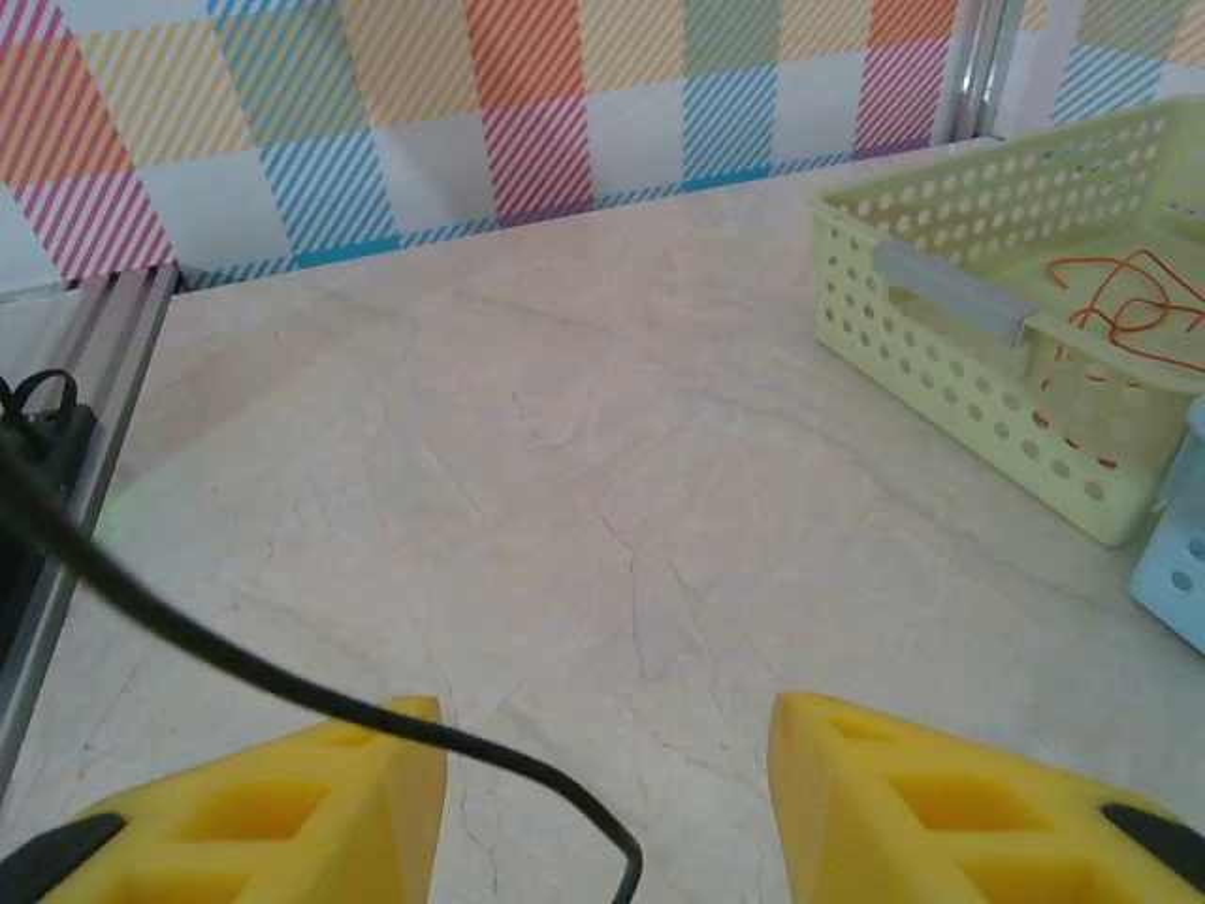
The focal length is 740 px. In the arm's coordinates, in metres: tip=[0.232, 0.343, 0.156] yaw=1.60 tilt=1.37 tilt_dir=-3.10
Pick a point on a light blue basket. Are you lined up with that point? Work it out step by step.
Light blue basket: pixel (1170, 579)
Where the gripper would land if lowered vertically: below the picture
Error right in the picture ≈ 0.187 m
Error up in the picture ≈ 0.119 m
Picture right, in the arm's axes = (cos(yaw), sin(yaw)) = (cos(1.60), sin(1.60)) = (-0.029, 1.000)
Picture up, in the arm's axes = (-sin(yaw), cos(yaw)) = (-1.000, -0.029)
Move = error right · picture right + error up · picture up = 0.187 · (-0.029, 1.000) + 0.119 · (-1.000, -0.029) = (-0.124, 0.184) m
Target = tip + move = (0.232, 0.343) + (-0.124, 0.184) = (0.108, 0.527) m
Length of the move = √((-0.124)² + 0.184²) = 0.222 m
Lined up (within 0.02 m)? 0.222 ≥ 0.02, so no
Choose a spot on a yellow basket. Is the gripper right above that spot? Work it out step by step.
Yellow basket: pixel (944, 302)
Where the gripper would land if lowered vertically: below the picture
Error right in the picture ≈ 0.138 m
Error up in the picture ≈ 0.223 m
Picture right, in the arm's axes = (cos(yaw), sin(yaw)) = (cos(1.60), sin(1.60)) = (-0.029, 1.000)
Picture up, in the arm's axes = (-sin(yaw), cos(yaw)) = (-1.000, -0.029)
Move = error right · picture right + error up · picture up = 0.138 · (-0.029, 1.000) + 0.223 · (-1.000, -0.029) = (-0.227, 0.132) m
Target = tip + move = (0.232, 0.343) + (-0.227, 0.132) = (0.005, 0.475) m
Length of the move = √((-0.227)² + 0.132²) = 0.263 m
Lined up (within 0.02 m)? 0.263 ≥ 0.02, so no
